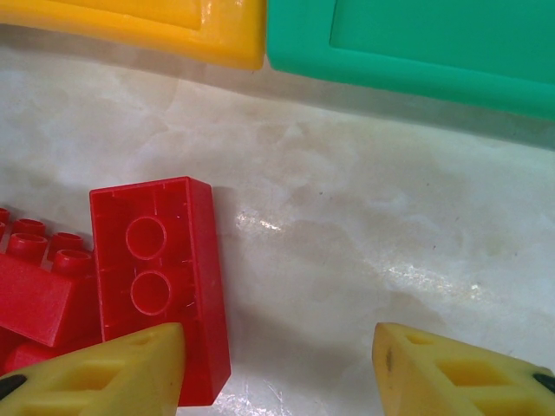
Please estimate how far the spot at pixel (303, 328) lies from the red brick at (160, 277).
Approximately 0.049 meters.
Judging from the image, how far is the spot at pixel (545, 211) from the spot at pixel (99, 317)?
Approximately 0.141 meters.
Camera-to-red brick at (160, 277) range?
Approximately 0.100 meters.
